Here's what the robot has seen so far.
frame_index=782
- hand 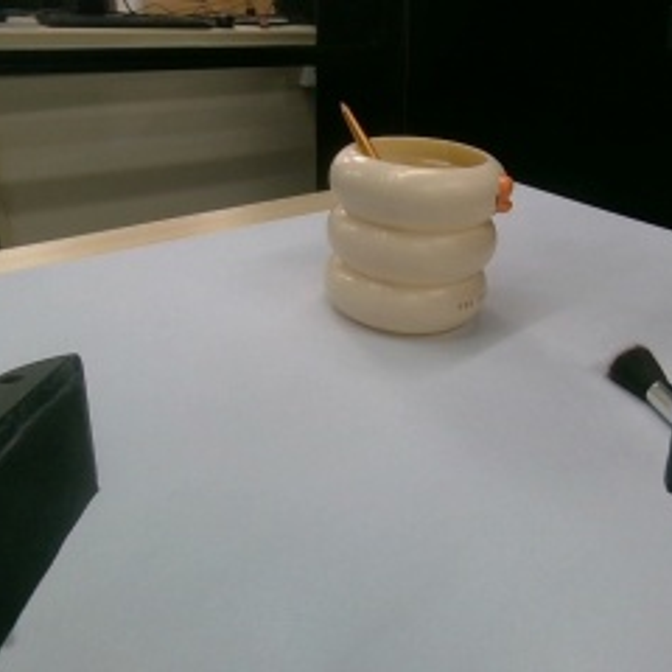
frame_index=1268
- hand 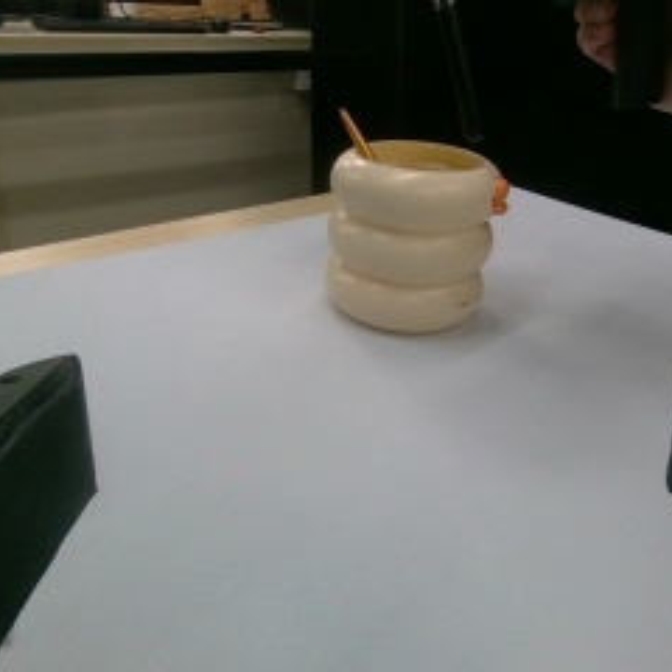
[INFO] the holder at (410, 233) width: 98 mm
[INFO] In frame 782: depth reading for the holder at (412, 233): 332 mm
